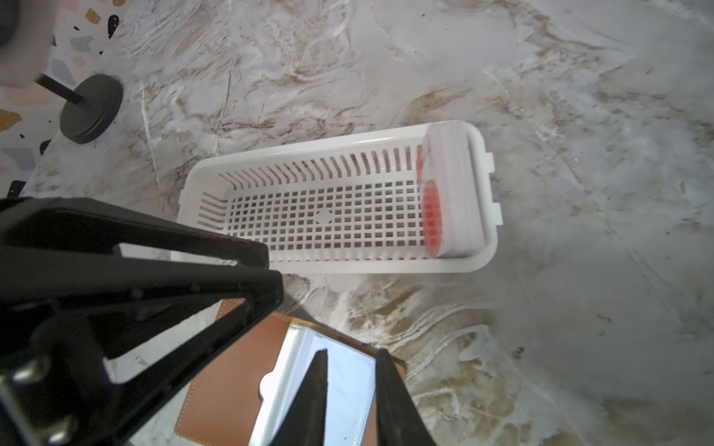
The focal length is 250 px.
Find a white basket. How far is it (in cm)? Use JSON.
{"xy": [308, 149], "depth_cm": 22.0}
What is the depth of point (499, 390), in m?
0.17
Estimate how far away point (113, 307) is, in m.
0.07
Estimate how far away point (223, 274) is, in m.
0.09
